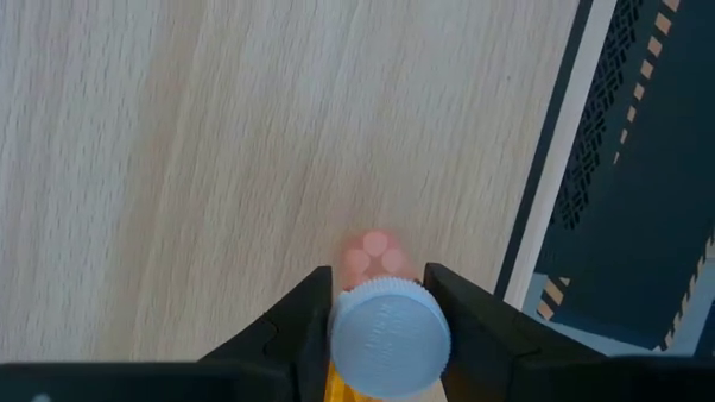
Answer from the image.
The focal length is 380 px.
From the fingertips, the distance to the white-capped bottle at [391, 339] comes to three centimetres.
